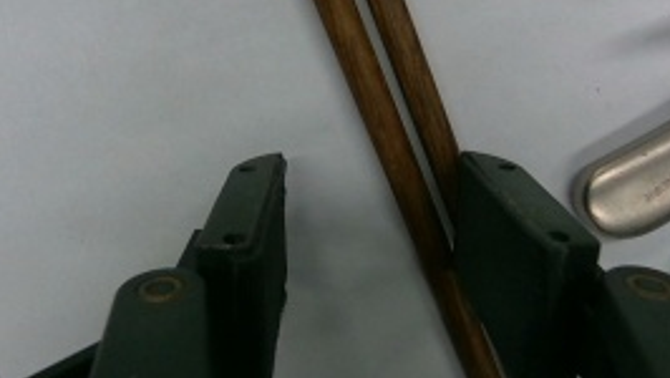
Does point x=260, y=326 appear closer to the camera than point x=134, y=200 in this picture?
Yes.

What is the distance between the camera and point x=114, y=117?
About 4.3 in.

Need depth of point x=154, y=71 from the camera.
Maybe 4.2 in.

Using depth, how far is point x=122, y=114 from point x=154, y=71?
Close to 0.4 in.

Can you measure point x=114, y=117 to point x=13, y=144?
0.8 in

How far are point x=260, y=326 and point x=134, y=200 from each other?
roughly 2.0 in

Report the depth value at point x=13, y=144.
Estimated at 4.3 in.

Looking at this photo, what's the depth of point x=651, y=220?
I'd estimate 4.5 in.

